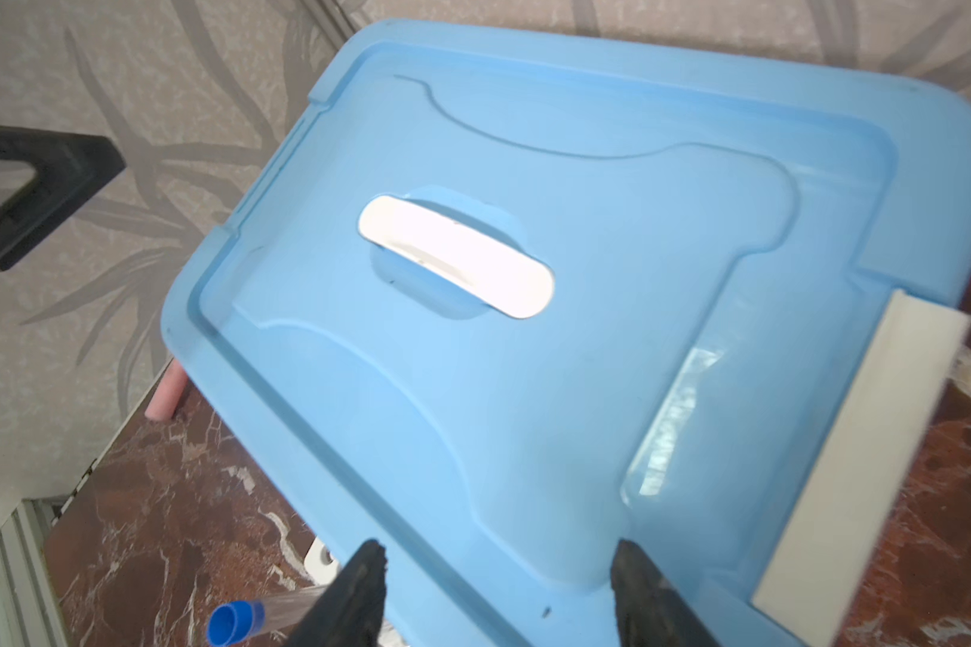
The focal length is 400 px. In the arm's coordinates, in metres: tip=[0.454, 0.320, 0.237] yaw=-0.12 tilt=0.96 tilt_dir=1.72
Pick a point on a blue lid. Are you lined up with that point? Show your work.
Blue lid: at (729, 199)
Spot straight below the gripper: (535, 550)
Error right in the image ≈ 0.080 m
Error up in the image ≈ 0.107 m
Image right, in the arm's axes = (cos(yaw), sin(yaw)) = (cos(-0.12), sin(-0.12)) = (0.993, -0.120)
Image up, in the arm's axes = (-sin(yaw), cos(yaw)) = (0.120, 0.993)
Move = error right × image right + error up × image up = 0.080 × (0.993, -0.120) + 0.107 × (0.120, 0.993) = (0.092, 0.097) m
Goal = tip + move = (0.454, 0.320) + (0.092, 0.097) = (0.546, 0.417) m
Distance to move = √(0.092² + 0.097²) = 0.134 m
Lined up (within 0.02 m)? 0.134 ≥ 0.02, so no
